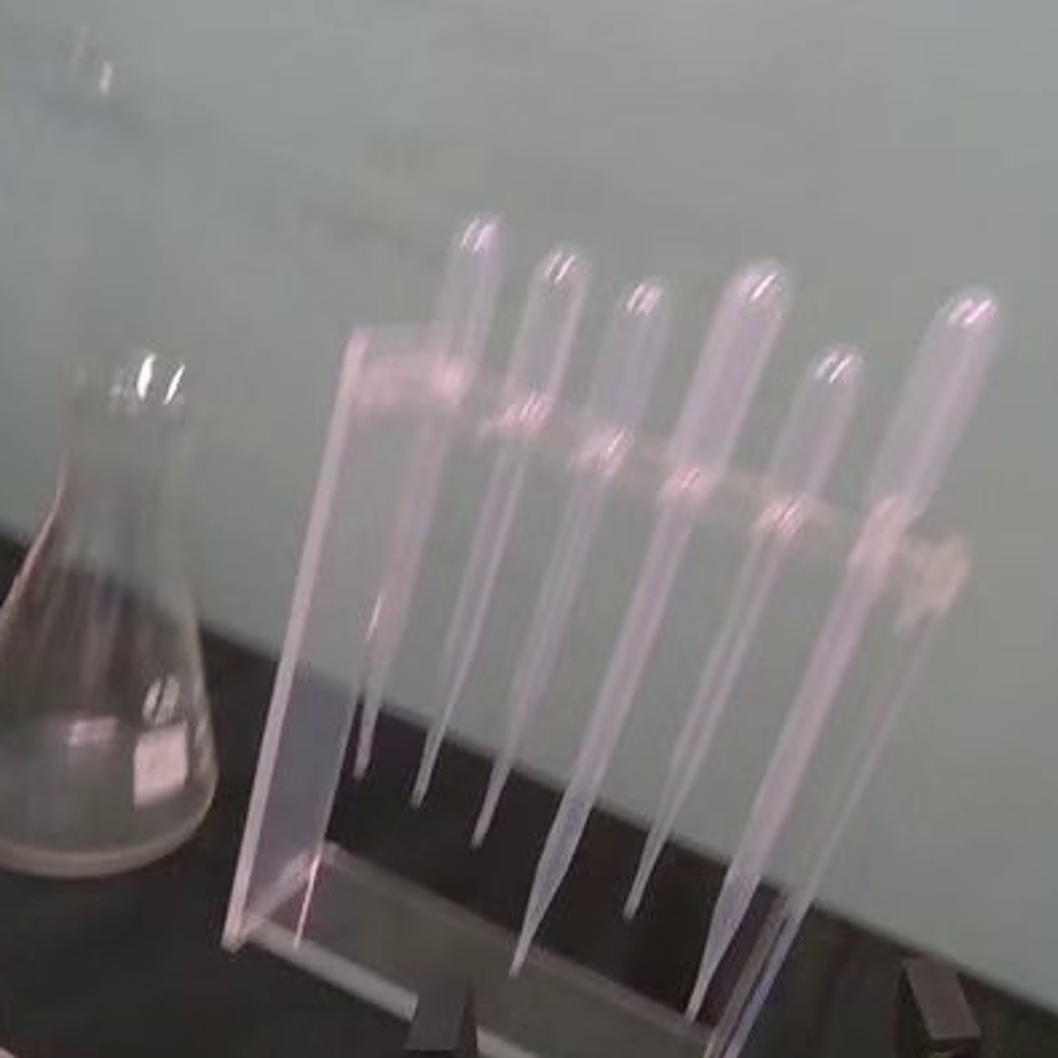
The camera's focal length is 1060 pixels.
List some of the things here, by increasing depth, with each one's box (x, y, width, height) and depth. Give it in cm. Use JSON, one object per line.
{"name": "translucent plastic rod", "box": [865, 289, 134, 236], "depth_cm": 22.7}
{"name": "clear plastic pipette", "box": [512, 262, 275, 710], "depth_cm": 22.8}
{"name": "clear plastic pipette", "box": [688, 292, 311, 726], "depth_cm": 22.8}
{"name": "clear plastic pipette", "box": [624, 348, 238, 571], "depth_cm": 23.9}
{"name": "clear plastic pipette", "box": [474, 279, 196, 565], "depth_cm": 24.4}
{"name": "clear plastic pipette", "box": [412, 249, 177, 555], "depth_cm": 24.9}
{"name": "clear plastic pipette", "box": [354, 217, 150, 560], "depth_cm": 26.2}

